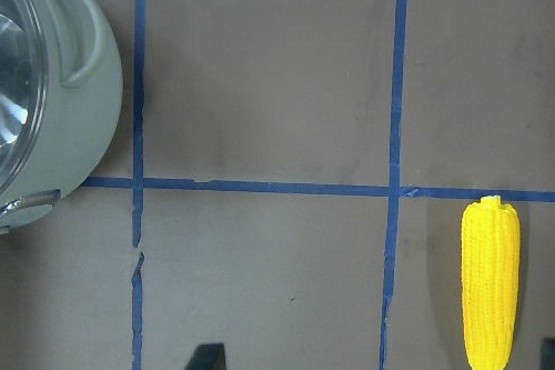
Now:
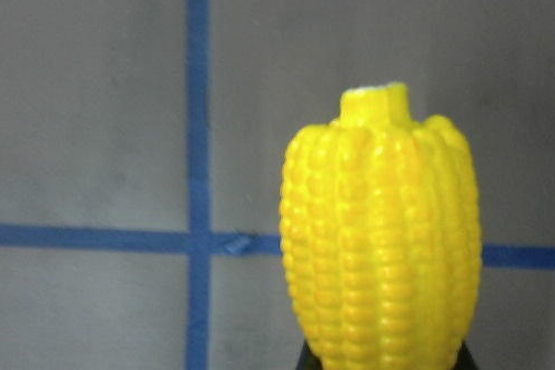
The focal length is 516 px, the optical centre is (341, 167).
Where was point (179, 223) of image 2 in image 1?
[384, 182]
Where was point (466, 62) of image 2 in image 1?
[519, 109]
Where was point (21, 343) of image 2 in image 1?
[308, 239]
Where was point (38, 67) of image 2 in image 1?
[320, 110]
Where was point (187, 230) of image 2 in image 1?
[388, 185]
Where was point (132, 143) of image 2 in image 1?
[364, 146]
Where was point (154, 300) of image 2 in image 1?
[372, 218]
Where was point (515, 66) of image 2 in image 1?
[541, 111]
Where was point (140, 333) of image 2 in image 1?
[364, 234]
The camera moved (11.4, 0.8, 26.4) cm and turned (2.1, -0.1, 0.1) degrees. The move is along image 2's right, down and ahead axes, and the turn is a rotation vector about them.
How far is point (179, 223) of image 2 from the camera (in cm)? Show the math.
Match in image 1: (384, 182)
Lens distortion: small
Without the rotation = (384, 182) rotated by (-2.1, 0.1, -0.1) degrees = (385, 201)
Shift in x = 385 - 179 = 206 px
Pixels from centre = 385 - 341 = 44 px
Depth = (focal length × move right - pixels from centre × move ahead) / shift = (516 × 11.4 - 44 × 26.4) / 206 = (5882.4 - 1161.6) / 206 = 4720.8 / 206 = 22.9 cm
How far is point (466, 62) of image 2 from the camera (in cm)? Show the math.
Match in image 1: (519, 109)
Lens distortion: small
Without the rotation = (519, 109) rotated by (-2.1, 0.1, -0.1) degrees = (519, 128)
Shift in y = 128 - 62 = 66 px
Pixels from centre = 128 - 167 = -39 px
Depth = (focal length × move down - pixels from centre × move ahead) / shift = (516 × 0.8 - (-39) × 26.4) / 66 = (412.8 - (-1029.6)) / 66 = 1442.4 / 66 = 21.9 cm
